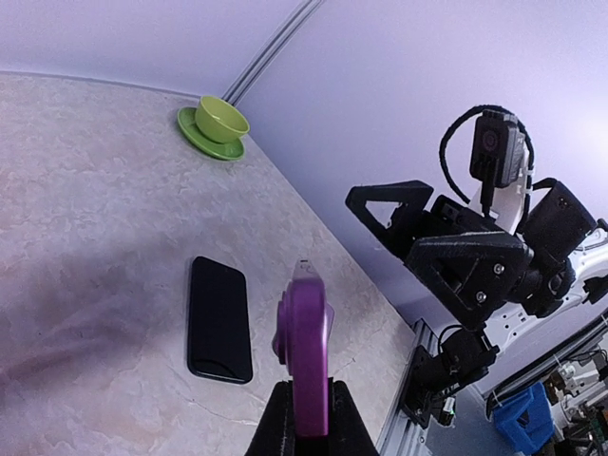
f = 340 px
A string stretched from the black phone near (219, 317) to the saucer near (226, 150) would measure 356 millimetres.
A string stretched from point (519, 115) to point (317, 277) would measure 703 millimetres.
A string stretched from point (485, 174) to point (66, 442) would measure 358 millimetres.
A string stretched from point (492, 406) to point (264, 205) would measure 710 millimetres.
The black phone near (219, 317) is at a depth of 342 millimetres.
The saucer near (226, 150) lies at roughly 600 millimetres from the camera.
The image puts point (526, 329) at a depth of 431 millimetres.
